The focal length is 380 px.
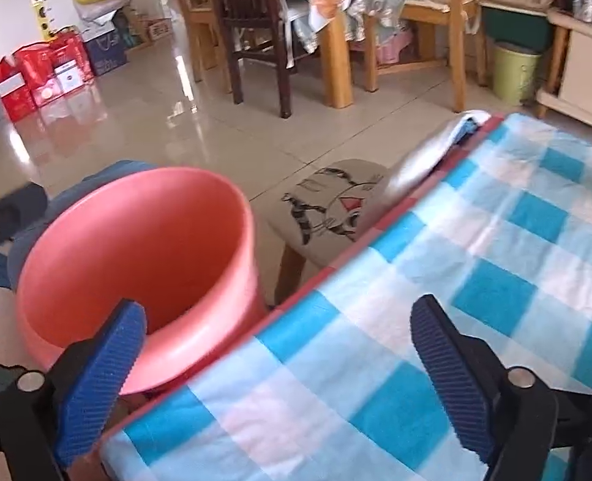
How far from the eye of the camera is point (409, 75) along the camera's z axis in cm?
159.9

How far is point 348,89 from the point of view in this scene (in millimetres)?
1399

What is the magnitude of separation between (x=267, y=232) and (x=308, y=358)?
77.4cm

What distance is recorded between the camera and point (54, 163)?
1565 millimetres

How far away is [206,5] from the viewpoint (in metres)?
1.53

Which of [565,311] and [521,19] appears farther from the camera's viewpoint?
[521,19]

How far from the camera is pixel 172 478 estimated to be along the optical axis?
0.19m

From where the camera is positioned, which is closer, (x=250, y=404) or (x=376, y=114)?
(x=250, y=404)

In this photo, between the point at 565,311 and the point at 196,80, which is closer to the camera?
the point at 565,311

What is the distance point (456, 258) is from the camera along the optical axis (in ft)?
0.93

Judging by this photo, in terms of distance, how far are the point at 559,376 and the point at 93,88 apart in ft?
9.66

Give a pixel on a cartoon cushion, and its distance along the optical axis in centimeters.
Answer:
(334,194), 65.6 centimeters

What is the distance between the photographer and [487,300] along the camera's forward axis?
253 millimetres

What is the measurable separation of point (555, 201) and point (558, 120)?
1.23 metres

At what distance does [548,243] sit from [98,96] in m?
2.60

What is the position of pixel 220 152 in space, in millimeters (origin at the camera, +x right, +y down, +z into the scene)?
(-278, -325, 1348)

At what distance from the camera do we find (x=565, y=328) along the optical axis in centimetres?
22.1

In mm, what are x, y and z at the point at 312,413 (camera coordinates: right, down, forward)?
(11, 107, 214)
